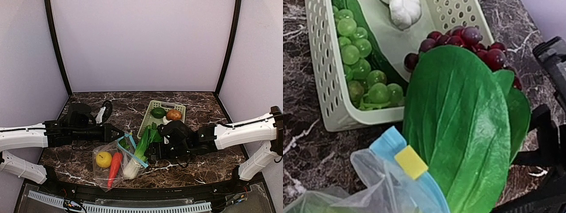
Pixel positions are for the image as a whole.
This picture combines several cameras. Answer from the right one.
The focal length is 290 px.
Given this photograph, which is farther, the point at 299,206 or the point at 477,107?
the point at 299,206

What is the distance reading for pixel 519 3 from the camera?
0.635 m

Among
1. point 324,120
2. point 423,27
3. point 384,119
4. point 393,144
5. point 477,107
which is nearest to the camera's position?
point 393,144

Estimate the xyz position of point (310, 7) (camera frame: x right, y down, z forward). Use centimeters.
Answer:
(-12.3, -10.3, 28.2)

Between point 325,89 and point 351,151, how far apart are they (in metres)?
0.068

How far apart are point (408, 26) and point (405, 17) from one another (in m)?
0.015

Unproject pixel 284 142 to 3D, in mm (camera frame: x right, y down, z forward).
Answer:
(-129, 34, 248)

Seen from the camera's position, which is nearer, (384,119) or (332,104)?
(384,119)

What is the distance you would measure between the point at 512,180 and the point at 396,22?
0.902 feet

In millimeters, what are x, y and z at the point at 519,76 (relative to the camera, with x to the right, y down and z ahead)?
(175, -55, 514)

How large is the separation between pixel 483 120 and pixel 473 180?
0.039 meters

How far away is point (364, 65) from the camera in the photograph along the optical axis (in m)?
0.266

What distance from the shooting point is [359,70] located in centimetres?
26.4

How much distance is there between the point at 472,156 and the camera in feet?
0.569

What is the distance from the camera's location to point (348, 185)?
270mm

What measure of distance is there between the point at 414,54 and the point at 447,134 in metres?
0.182

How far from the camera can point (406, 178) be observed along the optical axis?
135 mm

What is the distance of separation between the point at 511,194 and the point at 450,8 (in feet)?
0.914

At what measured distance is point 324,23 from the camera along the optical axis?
245 mm

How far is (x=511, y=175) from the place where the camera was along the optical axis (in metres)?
0.408

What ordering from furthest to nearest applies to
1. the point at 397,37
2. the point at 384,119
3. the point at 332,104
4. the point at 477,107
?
the point at 397,37 > the point at 332,104 > the point at 384,119 > the point at 477,107

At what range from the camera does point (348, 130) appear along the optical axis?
0.956ft

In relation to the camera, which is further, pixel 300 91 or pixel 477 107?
pixel 300 91
